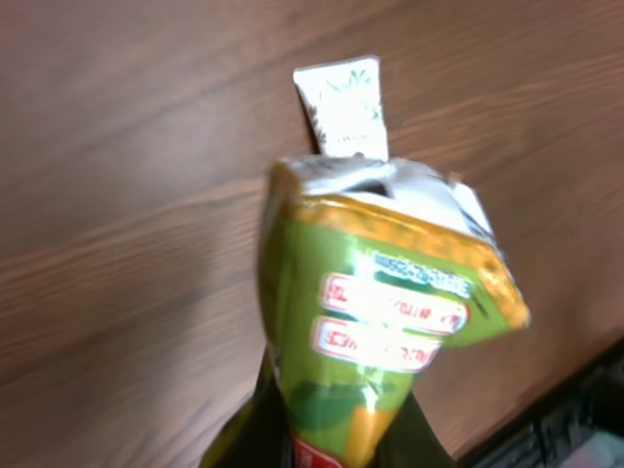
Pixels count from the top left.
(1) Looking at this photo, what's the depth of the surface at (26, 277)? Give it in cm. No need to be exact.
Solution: About 30 centimeters.
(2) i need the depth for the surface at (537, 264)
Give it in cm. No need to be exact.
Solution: 49 centimeters or so.
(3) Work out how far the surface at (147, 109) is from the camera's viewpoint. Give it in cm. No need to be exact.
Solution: Roughly 33 centimeters from the viewpoint.
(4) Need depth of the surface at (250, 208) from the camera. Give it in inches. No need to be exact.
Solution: Somewhere near 14 inches.
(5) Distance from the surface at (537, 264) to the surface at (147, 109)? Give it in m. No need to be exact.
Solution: About 0.44 meters apart.
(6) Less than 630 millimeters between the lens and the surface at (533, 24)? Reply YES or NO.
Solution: YES.
